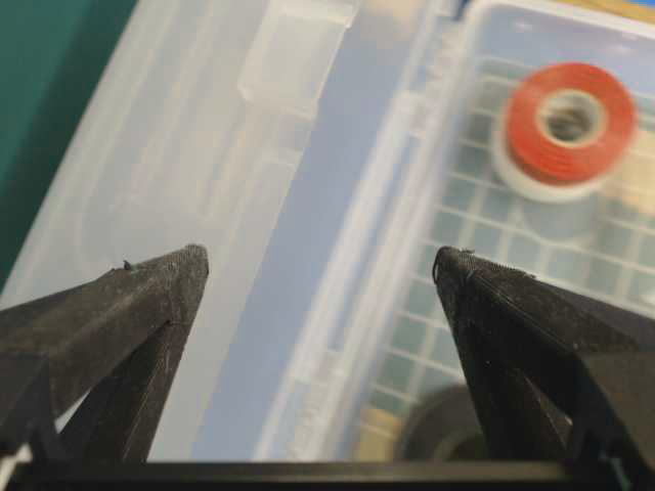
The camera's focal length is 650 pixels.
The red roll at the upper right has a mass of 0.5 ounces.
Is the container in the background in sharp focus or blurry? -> Somewhat blurry
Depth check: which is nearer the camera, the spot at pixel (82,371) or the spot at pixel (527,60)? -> spot at pixel (82,371)
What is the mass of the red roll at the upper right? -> 0.5 ounces
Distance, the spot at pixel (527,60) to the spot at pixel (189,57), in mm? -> 193
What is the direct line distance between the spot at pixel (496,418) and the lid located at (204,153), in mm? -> 268
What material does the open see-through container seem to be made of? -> Clear plastic
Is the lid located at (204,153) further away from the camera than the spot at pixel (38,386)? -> Yes
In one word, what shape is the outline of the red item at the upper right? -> Round
